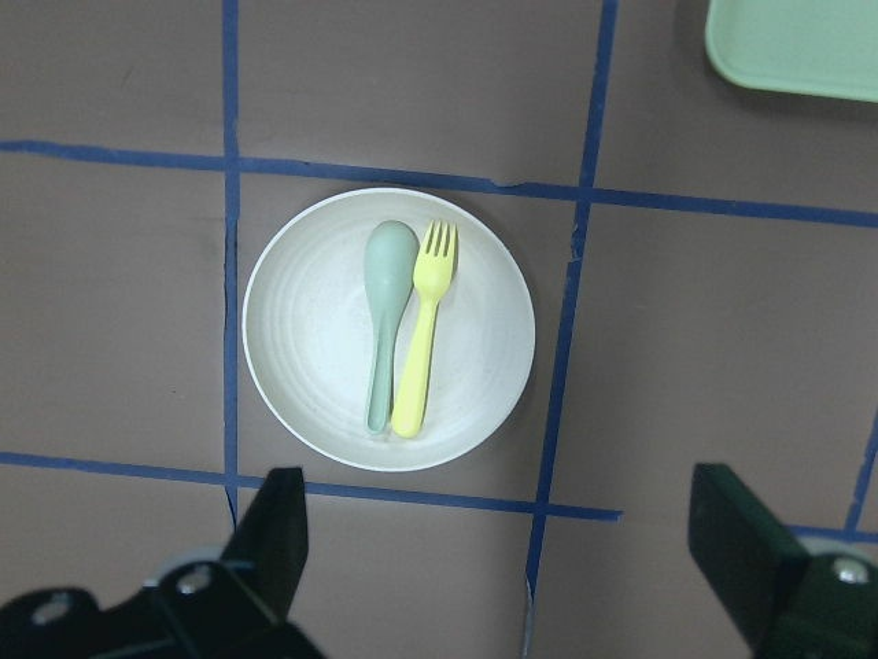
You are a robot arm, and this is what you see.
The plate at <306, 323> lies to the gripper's left.
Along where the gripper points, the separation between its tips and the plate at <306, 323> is 11.7 in.
